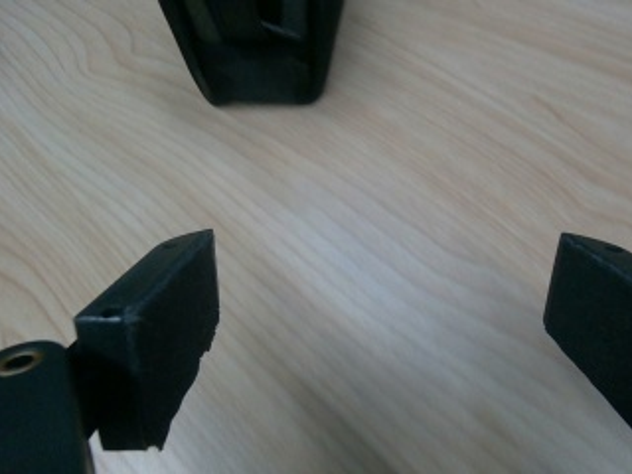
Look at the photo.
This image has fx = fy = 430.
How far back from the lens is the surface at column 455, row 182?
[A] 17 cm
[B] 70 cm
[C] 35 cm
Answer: A
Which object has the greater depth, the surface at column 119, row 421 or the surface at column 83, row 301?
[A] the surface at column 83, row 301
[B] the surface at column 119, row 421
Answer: A
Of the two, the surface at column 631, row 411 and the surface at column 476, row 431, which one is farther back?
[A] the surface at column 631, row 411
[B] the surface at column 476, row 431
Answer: B
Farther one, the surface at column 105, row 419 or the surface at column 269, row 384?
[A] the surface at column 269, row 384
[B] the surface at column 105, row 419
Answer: A
